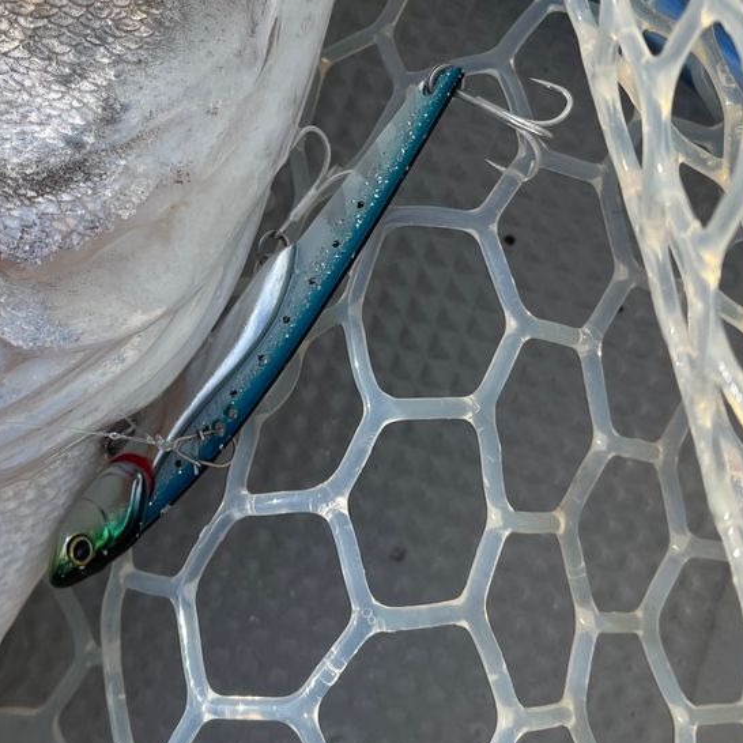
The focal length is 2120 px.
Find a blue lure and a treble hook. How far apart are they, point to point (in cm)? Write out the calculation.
Blue lure: pixel (251, 346), depth: about 39.2 cm
Treble hook: pixel (521, 120), depth: about 40.0 cm
Difference in the image plane: about 6.6 cm
Depth difference = 40.0 - 39.2 = 0.8 cm
Straight-line distance = sqrt(difference in the image plane^2 + depth difference^2) = sqrt(6.6^2 + 0.8^2) = 6.6 cm
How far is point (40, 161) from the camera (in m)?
0.332
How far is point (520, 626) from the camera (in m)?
0.410
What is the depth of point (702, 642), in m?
0.412
